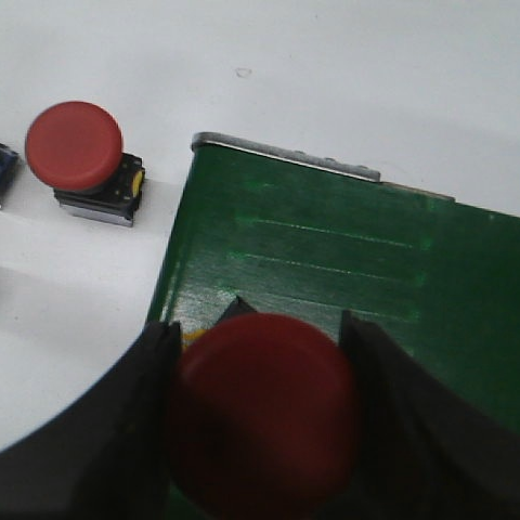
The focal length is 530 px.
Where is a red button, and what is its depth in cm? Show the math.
Location: (75, 138)
Opposite edges: (26, 146), (121, 146)
Size in the image = 121 - 26 = 95 px
Physical size ≈ 3.7 cm
Depth = focal length · physical size / size in the image = 530 · 3.7 / 95 = 20.6 cm
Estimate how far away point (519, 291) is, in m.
0.216
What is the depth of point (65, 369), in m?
0.265
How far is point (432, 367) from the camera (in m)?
0.208
